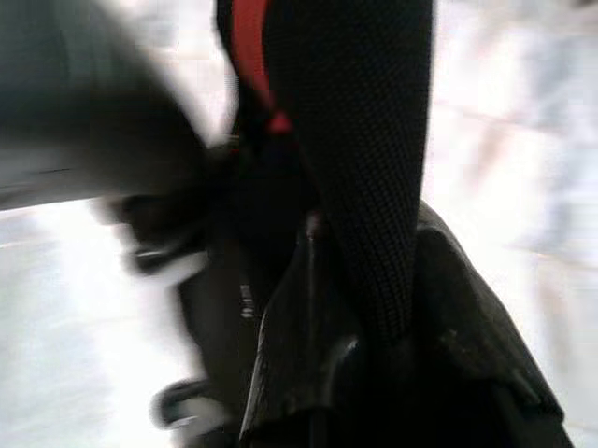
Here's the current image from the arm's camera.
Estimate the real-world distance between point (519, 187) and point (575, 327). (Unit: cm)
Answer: 31.9 centimetres.
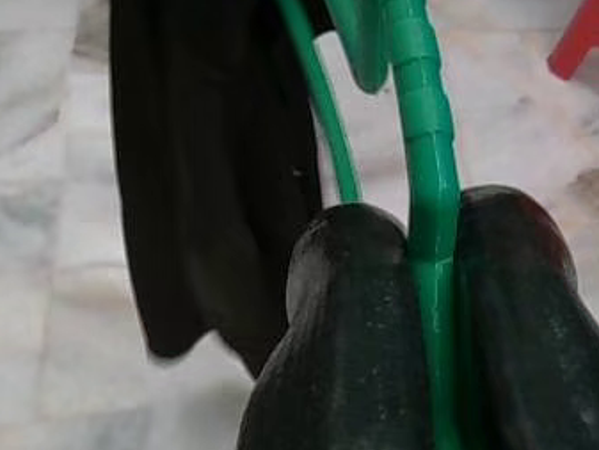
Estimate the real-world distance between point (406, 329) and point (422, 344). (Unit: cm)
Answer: 0.2 centimetres.
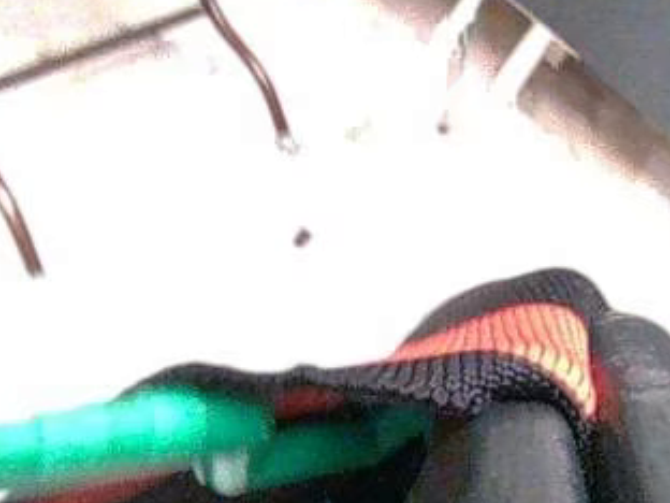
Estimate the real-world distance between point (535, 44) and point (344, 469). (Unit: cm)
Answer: 143.1 centimetres.
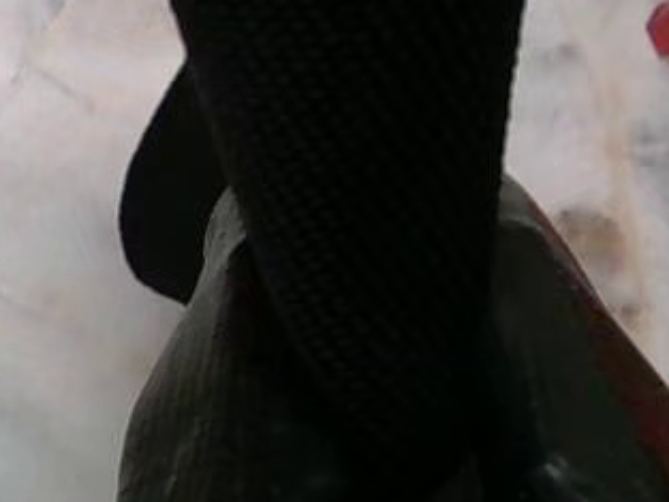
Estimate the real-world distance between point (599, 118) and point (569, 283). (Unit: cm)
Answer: 84.9 centimetres.
